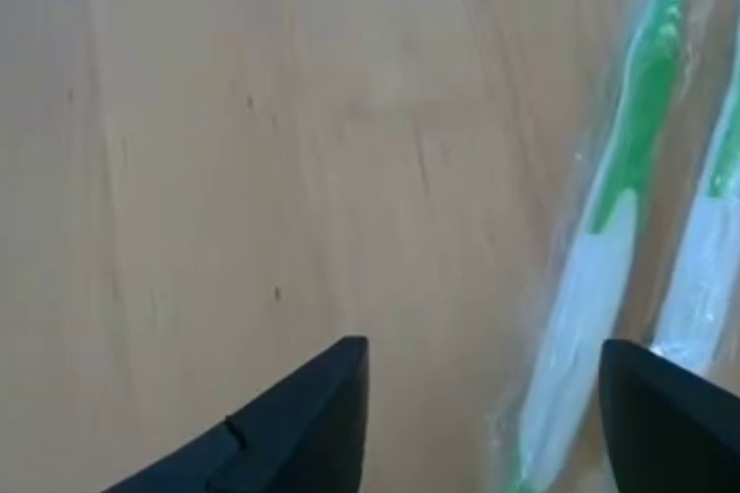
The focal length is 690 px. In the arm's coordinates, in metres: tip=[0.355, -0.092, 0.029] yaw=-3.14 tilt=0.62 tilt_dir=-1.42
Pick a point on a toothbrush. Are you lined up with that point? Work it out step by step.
Toothbrush: at (589, 302)
Where the gripper would land if it went straight down: (486, 382)
Error right in the image ≈ 0.022 m
Error up in the image ≈ 0.016 m
Image right, in the arm's axes = (cos(yaw), sin(yaw)) = (cos(-3.14), sin(-3.14)) = (-1.000, -0.002)
Image up, in the arm's axes = (-sin(yaw), cos(yaw)) = (0.002, -1.000)
Move = error right × image right + error up × image up = 0.022 × (-1.000, -0.002) + 0.016 × (0.002, -1.000) = (-0.022, -0.016) m
New position = tip + move = (0.355, -0.092) + (-0.022, -0.016) = (0.333, -0.108) m
Length of the move = √((-0.022)² + (-0.016)²) = 0.027 m
Lined up (within 0.02 m)? 0.027 ≥ 0.02, so no
